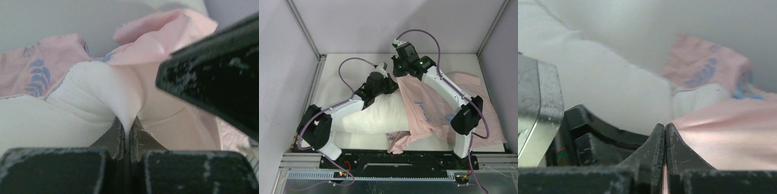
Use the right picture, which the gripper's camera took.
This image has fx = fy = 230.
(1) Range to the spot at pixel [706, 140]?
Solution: About 8.0 inches.
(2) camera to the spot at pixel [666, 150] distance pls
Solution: About 3.8 inches.
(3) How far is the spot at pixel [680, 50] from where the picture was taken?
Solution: About 14.7 inches.
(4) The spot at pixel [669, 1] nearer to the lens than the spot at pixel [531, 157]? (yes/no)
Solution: No.
